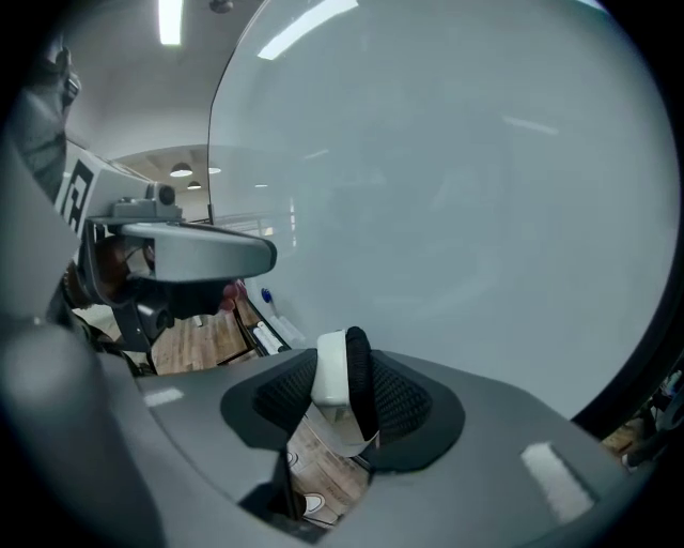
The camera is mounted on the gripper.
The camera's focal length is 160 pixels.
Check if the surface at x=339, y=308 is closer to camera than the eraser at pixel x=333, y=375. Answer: No.
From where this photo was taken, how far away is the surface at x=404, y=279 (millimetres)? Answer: 111 millimetres.
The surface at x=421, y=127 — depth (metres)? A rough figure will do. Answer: 0.07 metres.
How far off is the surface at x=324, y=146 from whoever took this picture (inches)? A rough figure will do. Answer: 5 inches.
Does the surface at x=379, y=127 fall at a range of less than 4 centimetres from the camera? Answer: No.
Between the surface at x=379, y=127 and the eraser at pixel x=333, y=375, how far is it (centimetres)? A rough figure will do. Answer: 16 centimetres.
